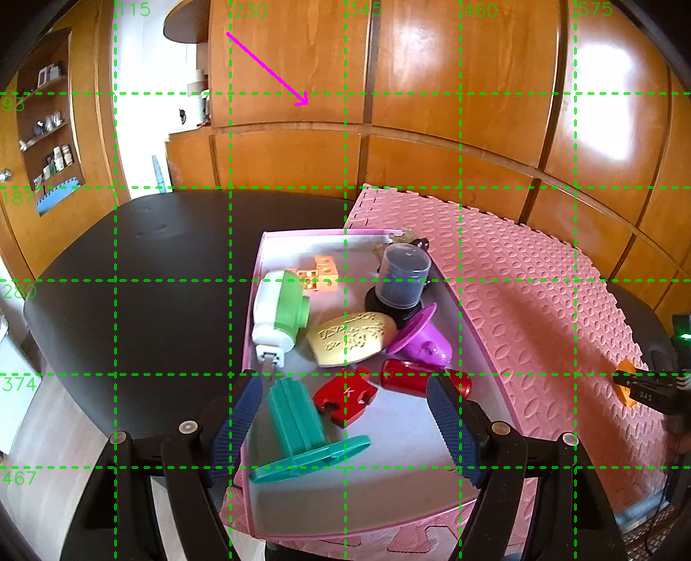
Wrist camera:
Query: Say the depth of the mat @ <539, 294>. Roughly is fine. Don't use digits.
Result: Thirty-one centimetres
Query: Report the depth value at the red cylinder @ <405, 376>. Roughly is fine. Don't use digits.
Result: Eighteen centimetres
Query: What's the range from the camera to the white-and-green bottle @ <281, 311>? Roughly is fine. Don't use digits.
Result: Nineteen centimetres
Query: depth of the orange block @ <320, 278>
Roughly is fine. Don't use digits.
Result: Twenty-six centimetres
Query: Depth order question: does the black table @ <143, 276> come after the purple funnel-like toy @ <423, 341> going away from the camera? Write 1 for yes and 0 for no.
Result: 1
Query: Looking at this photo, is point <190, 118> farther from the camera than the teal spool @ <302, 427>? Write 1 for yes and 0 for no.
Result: 1
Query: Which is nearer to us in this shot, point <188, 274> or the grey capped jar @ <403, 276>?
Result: The grey capped jar @ <403, 276>
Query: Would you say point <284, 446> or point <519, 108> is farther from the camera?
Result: Point <519, 108>
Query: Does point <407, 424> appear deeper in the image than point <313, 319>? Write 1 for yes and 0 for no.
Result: 0
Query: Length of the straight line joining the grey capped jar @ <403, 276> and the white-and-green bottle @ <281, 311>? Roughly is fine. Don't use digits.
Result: Ten centimetres
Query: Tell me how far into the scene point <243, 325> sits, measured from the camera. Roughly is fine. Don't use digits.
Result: Twenty-seven centimetres
